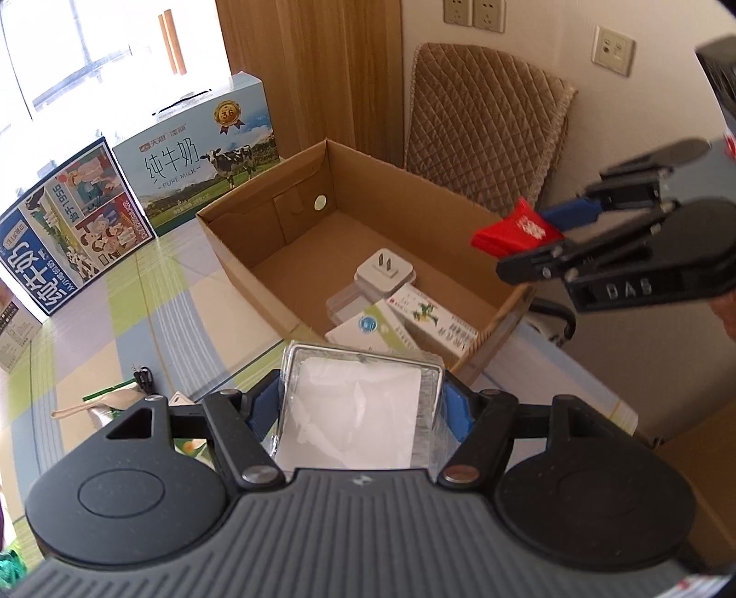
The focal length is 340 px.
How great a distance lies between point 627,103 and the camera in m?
0.45

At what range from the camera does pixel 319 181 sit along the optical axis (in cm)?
48.3

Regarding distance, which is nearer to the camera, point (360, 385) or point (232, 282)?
point (360, 385)

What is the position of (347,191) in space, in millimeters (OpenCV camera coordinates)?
(-22, -151, 498)

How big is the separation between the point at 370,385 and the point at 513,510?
3.65 inches

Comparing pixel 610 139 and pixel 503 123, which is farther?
pixel 503 123

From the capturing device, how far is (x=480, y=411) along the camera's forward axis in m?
0.10

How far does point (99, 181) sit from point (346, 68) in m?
0.62

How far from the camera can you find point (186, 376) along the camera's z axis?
382 mm

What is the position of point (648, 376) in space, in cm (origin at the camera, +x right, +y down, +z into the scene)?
(82.7, 24.1, 70.6)

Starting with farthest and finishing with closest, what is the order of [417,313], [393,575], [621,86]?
1. [621,86]
2. [417,313]
3. [393,575]

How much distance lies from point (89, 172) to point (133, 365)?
1.025ft

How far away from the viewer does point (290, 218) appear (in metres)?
0.48

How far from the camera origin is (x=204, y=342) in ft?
1.35

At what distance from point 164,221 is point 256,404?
0.56 m

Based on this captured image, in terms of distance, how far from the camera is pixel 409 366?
5.48 inches

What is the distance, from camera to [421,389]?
0.13m

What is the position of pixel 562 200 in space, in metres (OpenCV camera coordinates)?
(0.495, -0.227, 0.717)

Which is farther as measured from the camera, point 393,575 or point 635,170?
point 635,170

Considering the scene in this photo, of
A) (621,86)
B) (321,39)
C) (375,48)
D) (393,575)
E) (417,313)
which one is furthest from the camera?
(375,48)

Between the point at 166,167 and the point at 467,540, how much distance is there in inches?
24.04

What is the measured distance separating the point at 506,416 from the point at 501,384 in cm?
29.5

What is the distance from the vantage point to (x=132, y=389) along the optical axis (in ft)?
1.12
